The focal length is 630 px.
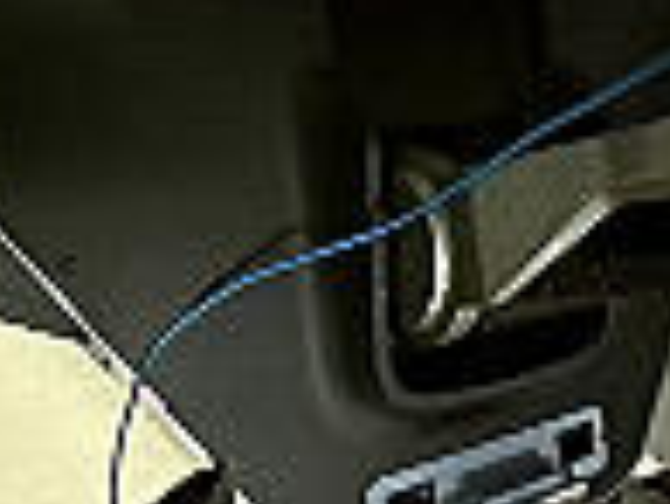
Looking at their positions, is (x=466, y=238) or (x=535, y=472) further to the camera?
(x=535, y=472)

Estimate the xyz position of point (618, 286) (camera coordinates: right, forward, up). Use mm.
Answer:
(138, 309, -17)

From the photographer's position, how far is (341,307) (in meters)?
0.400

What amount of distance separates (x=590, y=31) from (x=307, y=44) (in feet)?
0.852

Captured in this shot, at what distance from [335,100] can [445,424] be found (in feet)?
0.794

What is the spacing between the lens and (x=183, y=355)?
37.5 cm

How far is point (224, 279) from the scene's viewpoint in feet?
1.252

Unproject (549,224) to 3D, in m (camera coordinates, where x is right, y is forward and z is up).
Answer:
(0.119, 0.351, 0.016)

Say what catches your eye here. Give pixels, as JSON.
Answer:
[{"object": "blue cable", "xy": [314, 252]}]

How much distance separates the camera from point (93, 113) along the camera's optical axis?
1.180 ft

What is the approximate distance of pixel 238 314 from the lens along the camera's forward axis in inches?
15.17

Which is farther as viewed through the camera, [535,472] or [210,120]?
[535,472]

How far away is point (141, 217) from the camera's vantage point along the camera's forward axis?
366 millimetres

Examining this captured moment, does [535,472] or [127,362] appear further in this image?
[535,472]

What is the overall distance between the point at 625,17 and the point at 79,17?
0.436 metres

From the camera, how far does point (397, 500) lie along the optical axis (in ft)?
1.446

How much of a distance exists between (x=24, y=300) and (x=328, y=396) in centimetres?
21.4

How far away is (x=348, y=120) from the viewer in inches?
14.89
